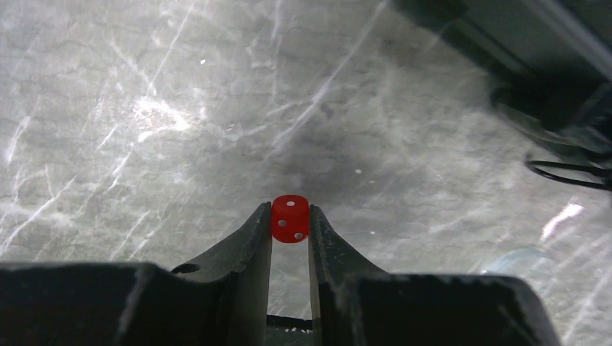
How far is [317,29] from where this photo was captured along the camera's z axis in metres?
0.137

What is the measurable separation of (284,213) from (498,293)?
11.3 centimetres

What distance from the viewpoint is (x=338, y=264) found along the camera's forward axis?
0.078m

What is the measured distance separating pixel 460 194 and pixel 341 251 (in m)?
0.129

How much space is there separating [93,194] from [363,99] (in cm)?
14.5

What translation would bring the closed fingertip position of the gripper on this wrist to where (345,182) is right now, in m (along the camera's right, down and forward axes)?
(0.028, -0.013, 0.025)

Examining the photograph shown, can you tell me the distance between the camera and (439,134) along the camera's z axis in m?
0.168

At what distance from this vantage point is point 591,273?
239 mm

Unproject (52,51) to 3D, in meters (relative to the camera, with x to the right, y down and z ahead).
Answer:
(-0.105, -0.051, 0.128)

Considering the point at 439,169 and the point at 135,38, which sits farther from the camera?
the point at 439,169

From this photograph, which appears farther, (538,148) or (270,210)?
(538,148)

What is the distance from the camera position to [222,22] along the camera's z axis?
131 millimetres

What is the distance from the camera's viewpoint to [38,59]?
128mm

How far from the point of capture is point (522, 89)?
0.137m

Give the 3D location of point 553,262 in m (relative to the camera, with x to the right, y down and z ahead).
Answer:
(0.173, 0.061, 0.215)

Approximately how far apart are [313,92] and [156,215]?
0.106 m

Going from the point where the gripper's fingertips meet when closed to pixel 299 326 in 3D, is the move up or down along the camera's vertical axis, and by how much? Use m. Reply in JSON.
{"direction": "down", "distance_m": 0.091}

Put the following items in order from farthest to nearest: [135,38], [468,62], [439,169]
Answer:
[439,169], [468,62], [135,38]

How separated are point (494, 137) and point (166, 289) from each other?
18.6 centimetres

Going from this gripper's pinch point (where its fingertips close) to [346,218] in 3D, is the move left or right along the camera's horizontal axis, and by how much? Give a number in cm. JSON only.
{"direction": "right", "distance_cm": 3.0}

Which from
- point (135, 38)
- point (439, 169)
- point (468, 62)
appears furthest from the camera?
point (439, 169)

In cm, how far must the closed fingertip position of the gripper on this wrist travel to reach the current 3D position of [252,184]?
3.0

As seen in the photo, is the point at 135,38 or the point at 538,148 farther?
the point at 538,148

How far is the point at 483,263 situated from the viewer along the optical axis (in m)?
0.217

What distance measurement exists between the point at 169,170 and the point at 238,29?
0.249 ft

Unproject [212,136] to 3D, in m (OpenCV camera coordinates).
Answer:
(-0.045, -0.019, 0.152)

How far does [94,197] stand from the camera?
158 millimetres
